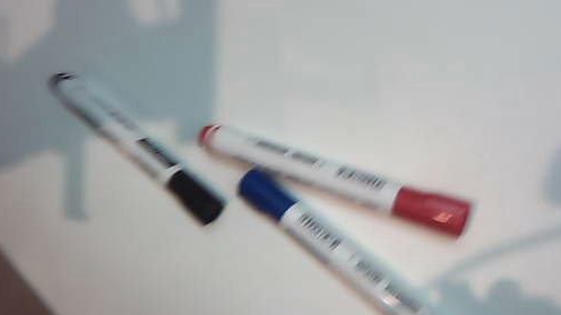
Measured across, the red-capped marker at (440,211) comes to 0.014 metres.
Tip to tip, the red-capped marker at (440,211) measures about 0.144 metres.
